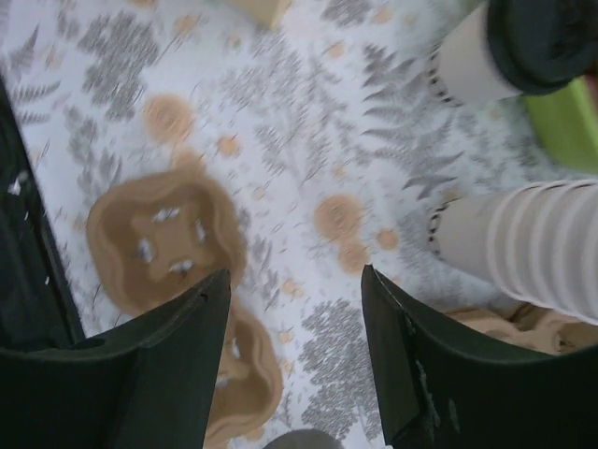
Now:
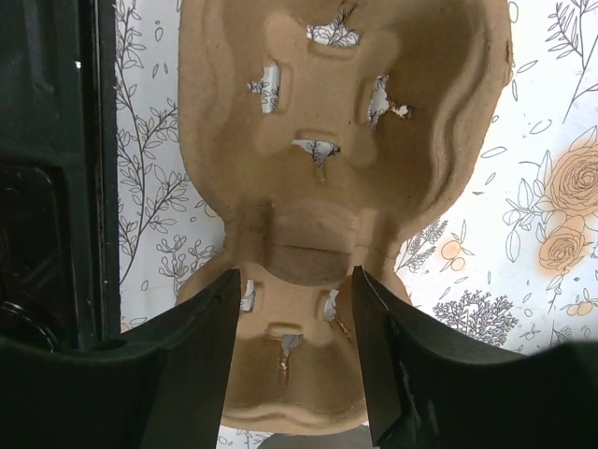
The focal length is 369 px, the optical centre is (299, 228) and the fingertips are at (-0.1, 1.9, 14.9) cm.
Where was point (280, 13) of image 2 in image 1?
[136, 217]
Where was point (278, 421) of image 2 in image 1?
[227, 428]
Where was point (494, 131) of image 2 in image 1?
[270, 218]
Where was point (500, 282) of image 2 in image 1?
[331, 291]
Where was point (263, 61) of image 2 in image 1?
[136, 240]
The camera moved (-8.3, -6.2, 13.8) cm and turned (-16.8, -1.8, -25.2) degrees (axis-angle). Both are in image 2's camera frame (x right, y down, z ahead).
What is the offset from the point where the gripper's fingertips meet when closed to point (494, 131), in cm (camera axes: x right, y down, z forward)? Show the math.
Match in image 1: (270, 218)
Lens distortion: small
With the camera's turn undone = (270, 218) rotated by (16.8, 1.8, 25.2) degrees = (312, 100)
Shift in x = 312 - 494 = -182 px
Pixels from centre = 312 - 299 = 13 px
Depth = (focal length × move right - pixels from centre × move ahead) / shift = (369 × (-8.3) - 13 × 13.8) / (-182) = (-3062.7 - 179.4) / (-182) = -3242.1 / (-182) = 17.8 cm
Right of the camera ≈ 9.6 cm
Down from the camera ≈ -4.7 cm
Offset = (right, down, depth) - fingertips = (9.6, -4.7, 17.8) - (-0.1, 1.9, 14.9) = (9.7, -6.6, 2.9) cm
Between the fingers? no
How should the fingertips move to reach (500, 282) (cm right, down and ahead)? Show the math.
Match in image 1: (331, 291)
Lens distortion: small
With the camera's turn undone = (331, 291) rotated by (16.8, 1.8, 25.2) degrees = (336, 196)
Shift in x = 336 - 500 = -164 px
Pixels from centre = 336 - 299 = 37 px
Depth = (focal length × move right - pixels from centre × move ahead) / shift = (369 × (-8.3) - 37 × 13.8) / (-164) = (-3062.7 - 510.6) / (-164) = -3573.3 / (-164) = 21.8 cm
Right of the camera = (x - centre x) × depth / focal length = (500 - 299) × 21.8 / 369 = 11.9 cm
Down from the camera = (y - centre y) × depth / focal length = (282 - 228) × 21.8 / 369 = 3.2 cm
Offset = (right, down, depth) - fingertips = (11.9, 3.2, 21.8) - (-0.1, 1.9, 14.9) = (12.0, 1.3, 6.9) cm
Between the fingers? no
